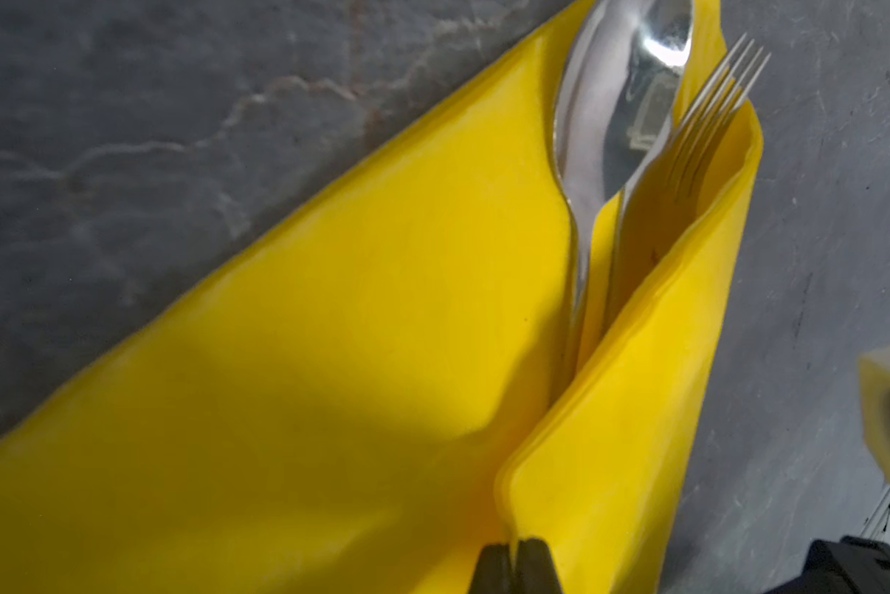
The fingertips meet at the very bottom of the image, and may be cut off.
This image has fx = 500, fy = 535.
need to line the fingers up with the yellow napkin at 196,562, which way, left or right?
The answer is left.
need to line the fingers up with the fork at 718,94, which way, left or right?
The answer is right.
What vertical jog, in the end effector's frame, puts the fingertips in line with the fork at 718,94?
It's 2.8 in up.
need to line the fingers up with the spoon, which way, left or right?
The answer is right.
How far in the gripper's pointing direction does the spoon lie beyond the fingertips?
About 1.7 in along the axis.
